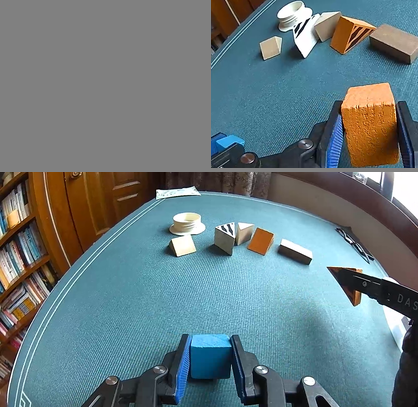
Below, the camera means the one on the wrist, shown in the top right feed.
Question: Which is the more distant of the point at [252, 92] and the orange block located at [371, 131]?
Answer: point at [252, 92]

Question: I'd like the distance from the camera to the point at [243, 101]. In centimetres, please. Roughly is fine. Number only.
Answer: 26

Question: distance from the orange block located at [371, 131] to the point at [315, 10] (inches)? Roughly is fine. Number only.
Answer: 11

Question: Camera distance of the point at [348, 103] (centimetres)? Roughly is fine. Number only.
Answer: 11

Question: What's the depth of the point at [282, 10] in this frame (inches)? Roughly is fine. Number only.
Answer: 13

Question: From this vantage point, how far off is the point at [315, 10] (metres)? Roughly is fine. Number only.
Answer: 0.33

